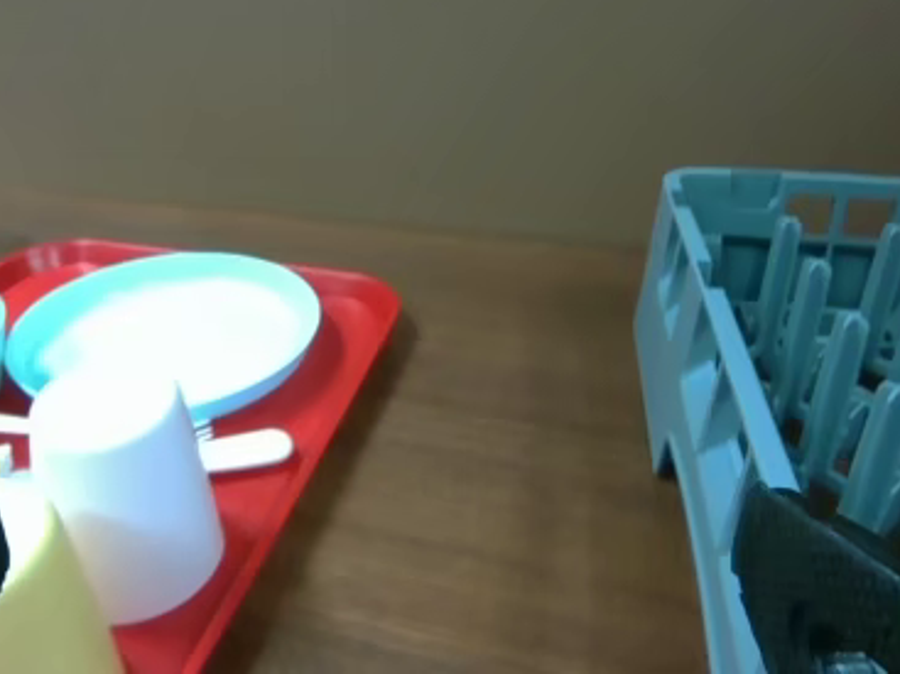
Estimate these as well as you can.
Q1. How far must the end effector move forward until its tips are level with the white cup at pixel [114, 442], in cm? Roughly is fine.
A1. 16 centimetres.

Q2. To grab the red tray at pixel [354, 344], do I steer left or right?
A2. Left.

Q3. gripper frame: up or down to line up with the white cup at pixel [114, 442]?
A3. Down.

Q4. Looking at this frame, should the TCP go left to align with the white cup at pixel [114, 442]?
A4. Yes.

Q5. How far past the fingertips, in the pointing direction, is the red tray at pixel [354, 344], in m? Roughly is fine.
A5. 0.35 metres.

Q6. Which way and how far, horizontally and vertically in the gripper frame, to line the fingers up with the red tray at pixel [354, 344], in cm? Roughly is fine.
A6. Left: 1 centimetre / down: 20 centimetres.

